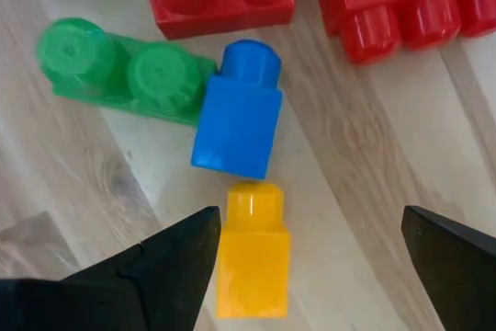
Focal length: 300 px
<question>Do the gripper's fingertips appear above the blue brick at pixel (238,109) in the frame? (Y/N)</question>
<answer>N.</answer>
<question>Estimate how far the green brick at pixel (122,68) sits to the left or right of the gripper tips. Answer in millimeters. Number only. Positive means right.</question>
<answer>-76</answer>
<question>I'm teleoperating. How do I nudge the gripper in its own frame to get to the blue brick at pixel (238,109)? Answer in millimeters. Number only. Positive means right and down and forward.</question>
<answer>(-31, -37, 24)</answer>
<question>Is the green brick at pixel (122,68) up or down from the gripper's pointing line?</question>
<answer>up</answer>
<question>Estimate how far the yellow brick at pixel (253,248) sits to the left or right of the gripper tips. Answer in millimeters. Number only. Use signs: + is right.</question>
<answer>-25</answer>
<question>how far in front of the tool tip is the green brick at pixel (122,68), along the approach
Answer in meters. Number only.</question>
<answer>0.025</answer>
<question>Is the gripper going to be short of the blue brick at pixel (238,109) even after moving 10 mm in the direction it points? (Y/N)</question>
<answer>Y.</answer>
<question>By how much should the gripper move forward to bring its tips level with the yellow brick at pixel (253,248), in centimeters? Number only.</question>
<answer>0.9</answer>
